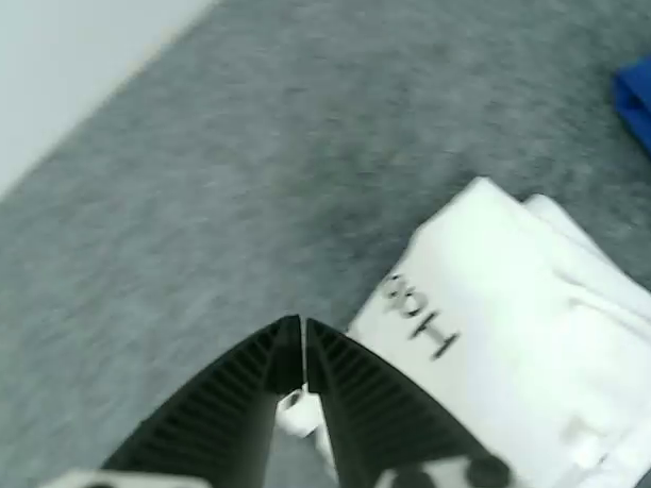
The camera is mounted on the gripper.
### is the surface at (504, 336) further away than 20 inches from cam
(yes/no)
No.

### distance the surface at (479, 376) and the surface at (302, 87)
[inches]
8.2 inches

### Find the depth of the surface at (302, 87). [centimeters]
That's 31.6 centimeters.

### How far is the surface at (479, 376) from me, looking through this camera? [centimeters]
Depth: 23.0 centimeters.

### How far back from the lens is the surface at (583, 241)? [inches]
Its depth is about 9.4 inches.

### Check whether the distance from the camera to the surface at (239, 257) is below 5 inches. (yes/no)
No.

